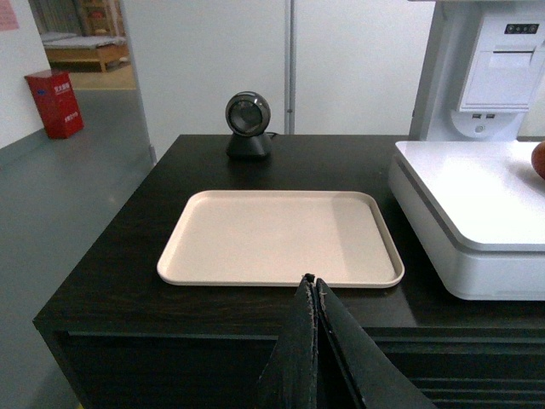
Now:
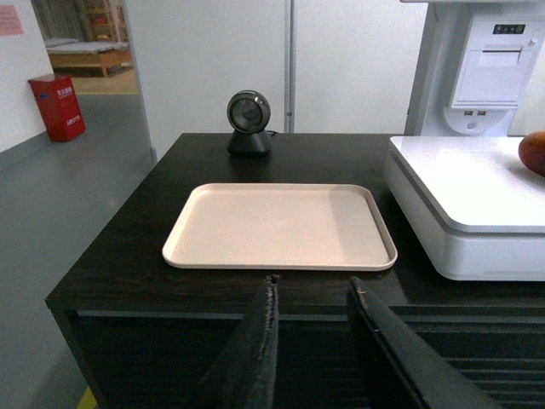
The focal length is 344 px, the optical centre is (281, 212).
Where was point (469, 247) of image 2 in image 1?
[481, 266]
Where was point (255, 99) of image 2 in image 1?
[255, 101]
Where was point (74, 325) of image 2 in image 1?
[64, 345]
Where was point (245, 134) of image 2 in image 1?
[244, 137]
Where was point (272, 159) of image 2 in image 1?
[272, 163]
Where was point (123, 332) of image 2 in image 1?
[116, 353]
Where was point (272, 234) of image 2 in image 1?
[272, 247]
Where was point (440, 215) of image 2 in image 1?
[451, 230]
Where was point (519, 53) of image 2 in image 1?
[532, 54]
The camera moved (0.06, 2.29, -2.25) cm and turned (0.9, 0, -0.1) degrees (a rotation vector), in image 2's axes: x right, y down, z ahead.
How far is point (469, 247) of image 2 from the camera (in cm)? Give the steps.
Same point in image 1: (481, 266)
Lens distortion: small
Without the rotation = (481, 266) rotated by (-0.9, 0, 0.1) degrees = (481, 272)
Shift in y = 272 - 247 = 25 px
Pixels from centre = 272 - 212 = 60 px
Depth = (focal length * move down - pixels from centre * move ahead) / shift = (344 * 2.29 - 60 * (-2.25)) / 25 = (787.76 - (-135)) / 25 = 922.76 / 25 = 36.9 cm
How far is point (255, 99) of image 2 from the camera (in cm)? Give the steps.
Same point in image 1: (255, 101)
Lens distortion: small
Without the rotation = (255, 101) rotated by (-0.9, 0, 0.1) degrees = (255, 107)
Shift in y = 107 - 99 = 8 px, too small to triangulate
Depth by eye ~ 71.0 cm
